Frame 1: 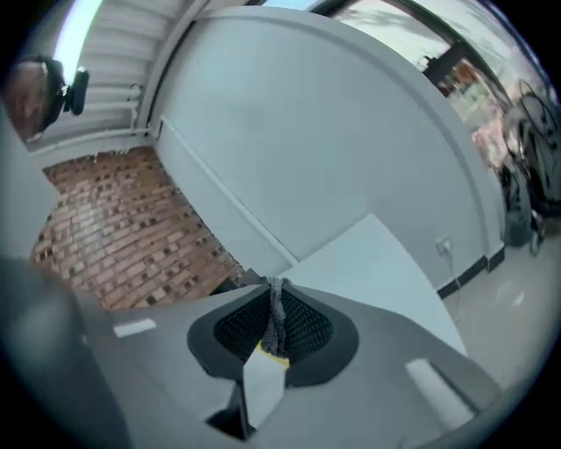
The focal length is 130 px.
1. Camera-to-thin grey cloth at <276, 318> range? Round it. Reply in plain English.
Estimated at 10 centimeters.
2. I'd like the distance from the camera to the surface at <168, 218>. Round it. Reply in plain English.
Looks like 74 centimeters.
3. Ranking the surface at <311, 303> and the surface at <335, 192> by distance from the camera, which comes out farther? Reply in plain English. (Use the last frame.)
The surface at <335, 192>, by depth.
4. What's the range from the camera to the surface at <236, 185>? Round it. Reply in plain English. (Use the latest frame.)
It's 66 centimeters away.
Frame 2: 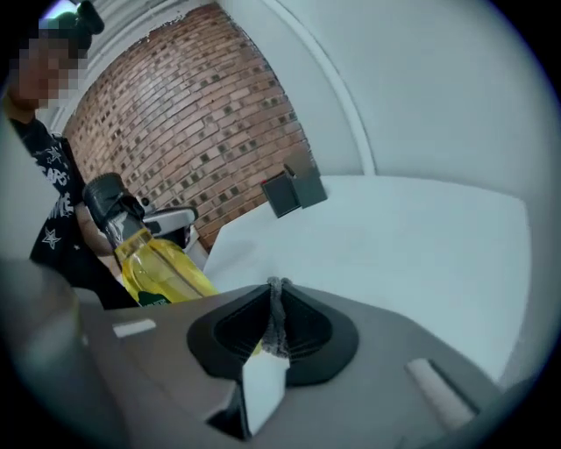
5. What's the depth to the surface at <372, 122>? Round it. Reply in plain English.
It's roughly 28 centimeters from the lens.
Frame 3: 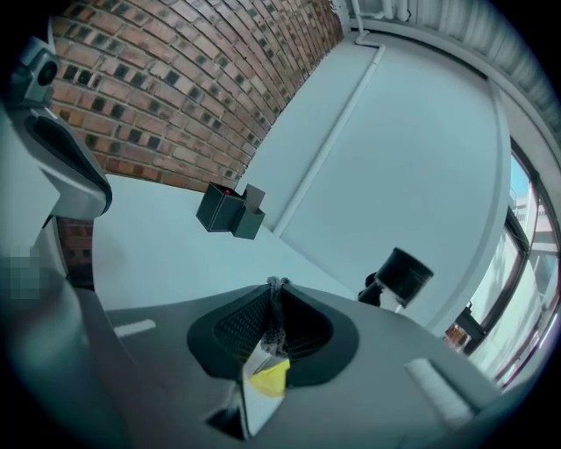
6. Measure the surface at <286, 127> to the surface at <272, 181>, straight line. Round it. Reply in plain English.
The distance is about 33 centimeters.
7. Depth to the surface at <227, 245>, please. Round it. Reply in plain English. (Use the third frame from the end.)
Roughly 87 centimeters from the viewpoint.
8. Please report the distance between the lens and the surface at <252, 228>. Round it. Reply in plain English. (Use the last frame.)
Roughly 42 centimeters.
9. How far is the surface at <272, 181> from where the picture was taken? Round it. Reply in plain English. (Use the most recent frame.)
Somewhere near 67 centimeters.
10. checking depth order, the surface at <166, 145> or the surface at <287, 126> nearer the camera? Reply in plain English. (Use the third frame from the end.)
It's the surface at <287, 126>.
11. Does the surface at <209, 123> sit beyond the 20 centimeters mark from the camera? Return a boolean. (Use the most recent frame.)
True
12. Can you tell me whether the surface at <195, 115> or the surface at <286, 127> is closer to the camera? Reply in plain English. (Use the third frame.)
The surface at <195, 115>, it seems.
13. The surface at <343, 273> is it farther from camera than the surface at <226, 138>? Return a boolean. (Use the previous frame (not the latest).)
False
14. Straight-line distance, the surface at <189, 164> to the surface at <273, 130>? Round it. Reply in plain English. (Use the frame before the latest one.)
About 49 centimeters.
